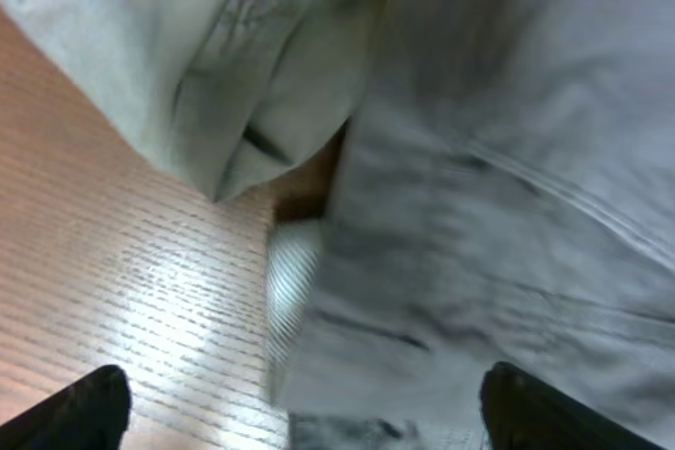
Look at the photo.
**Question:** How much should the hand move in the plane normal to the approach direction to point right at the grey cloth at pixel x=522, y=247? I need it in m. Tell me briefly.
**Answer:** The gripper should go 0.105 meters right and 0.023 meters down.

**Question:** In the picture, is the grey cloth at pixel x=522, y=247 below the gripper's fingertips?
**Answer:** No.

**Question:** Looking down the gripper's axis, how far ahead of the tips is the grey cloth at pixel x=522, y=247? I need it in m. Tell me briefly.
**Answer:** Estimated 0.111 meters.

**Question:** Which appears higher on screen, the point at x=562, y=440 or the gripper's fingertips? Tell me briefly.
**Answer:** In the picture, the gripper's fingertips appear higher than the point at x=562, y=440.

